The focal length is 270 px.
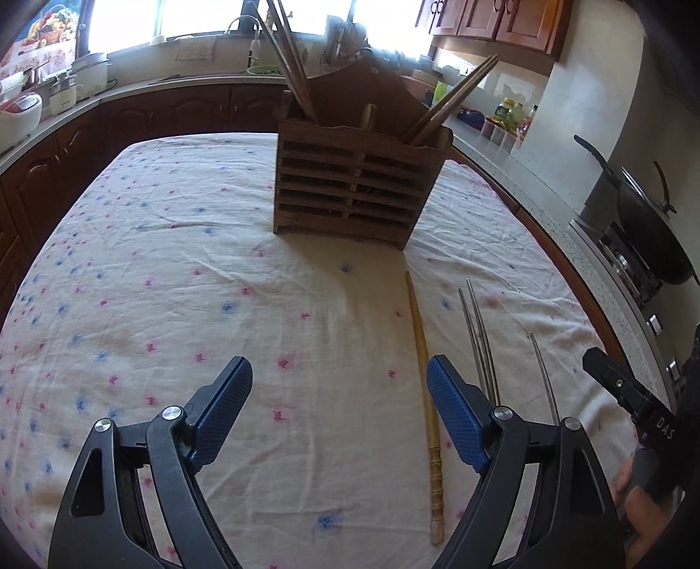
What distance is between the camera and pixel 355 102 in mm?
215

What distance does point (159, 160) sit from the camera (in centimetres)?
33.3

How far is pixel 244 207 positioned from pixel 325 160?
0.386 ft

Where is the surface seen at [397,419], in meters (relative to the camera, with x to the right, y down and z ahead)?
(0.040, 0.087, 0.161)

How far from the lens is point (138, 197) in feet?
0.855

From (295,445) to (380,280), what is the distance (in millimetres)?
159

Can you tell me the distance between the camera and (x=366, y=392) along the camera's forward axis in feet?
0.559

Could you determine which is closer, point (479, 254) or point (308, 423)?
point (308, 423)

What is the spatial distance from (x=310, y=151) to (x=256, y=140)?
28.0 centimetres

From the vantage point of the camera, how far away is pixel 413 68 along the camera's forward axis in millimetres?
1268

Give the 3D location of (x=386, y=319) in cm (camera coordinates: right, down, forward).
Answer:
(4.0, 2.6, 21.5)

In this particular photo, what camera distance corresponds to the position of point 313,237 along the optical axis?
10.49 inches

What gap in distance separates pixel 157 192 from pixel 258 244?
0.578 feet

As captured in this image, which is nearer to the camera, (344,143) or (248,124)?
(344,143)

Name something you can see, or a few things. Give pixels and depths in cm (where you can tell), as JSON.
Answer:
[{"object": "wok", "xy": [648, 228]}, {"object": "wooden slatted utensil holder", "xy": [357, 188], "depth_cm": 23.3}, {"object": "single bamboo chopstick", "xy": [427, 390]}, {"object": "white flowered cloth", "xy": [175, 285], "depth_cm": 19.2}]

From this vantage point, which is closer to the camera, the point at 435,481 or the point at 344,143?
the point at 435,481

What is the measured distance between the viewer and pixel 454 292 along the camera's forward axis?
25.6cm

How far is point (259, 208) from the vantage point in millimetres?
282
